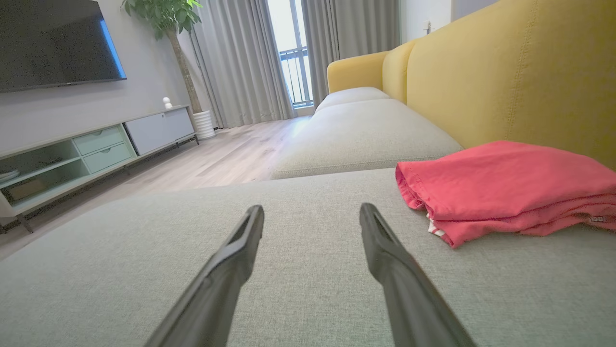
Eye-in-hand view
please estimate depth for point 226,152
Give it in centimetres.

239.5

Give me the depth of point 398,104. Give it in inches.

46.4

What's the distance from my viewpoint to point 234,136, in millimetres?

3134

